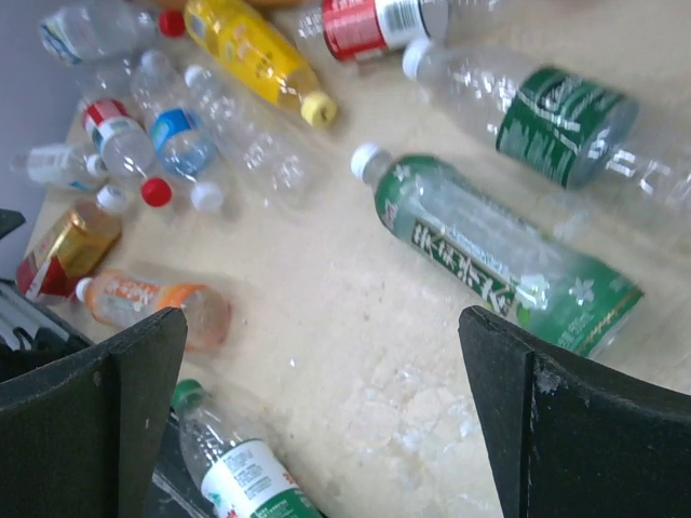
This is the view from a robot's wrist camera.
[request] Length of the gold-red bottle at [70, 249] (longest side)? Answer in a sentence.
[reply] The actual length of the gold-red bottle at [70, 249] is close to 18.5cm.
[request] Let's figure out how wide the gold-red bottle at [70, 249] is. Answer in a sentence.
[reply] The true width of the gold-red bottle at [70, 249] is 6.9cm.
